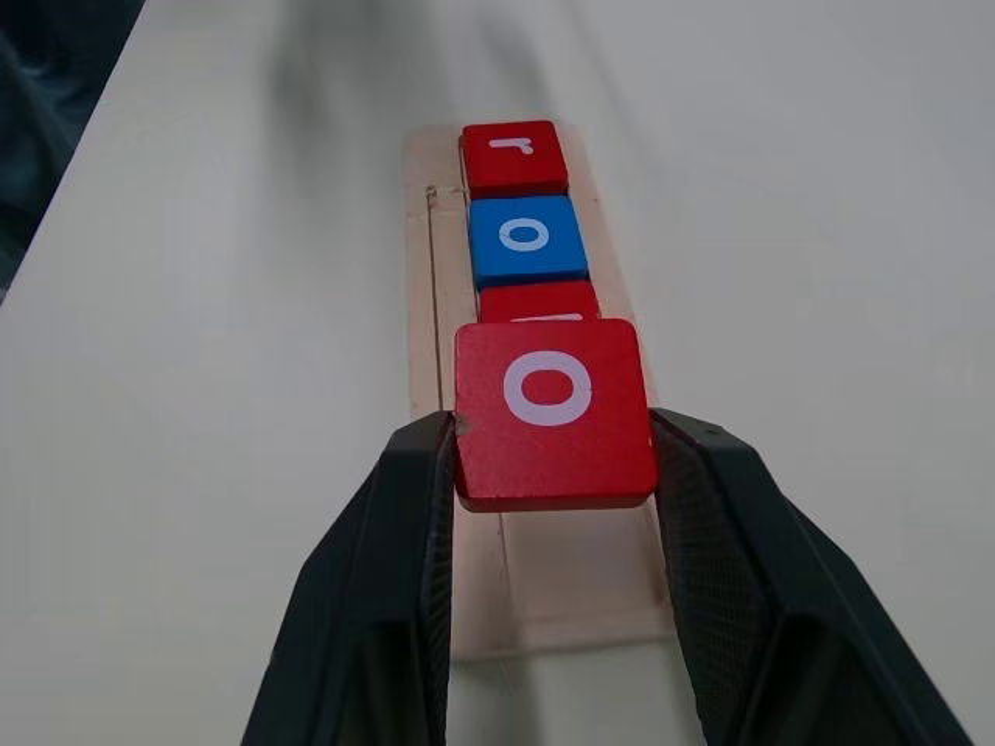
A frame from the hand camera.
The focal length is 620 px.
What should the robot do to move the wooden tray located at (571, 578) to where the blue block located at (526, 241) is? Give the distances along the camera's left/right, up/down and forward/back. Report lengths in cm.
0.8cm to the left / 8.3cm up / 4.2cm forward
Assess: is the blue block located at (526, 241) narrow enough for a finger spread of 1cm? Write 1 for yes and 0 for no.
0
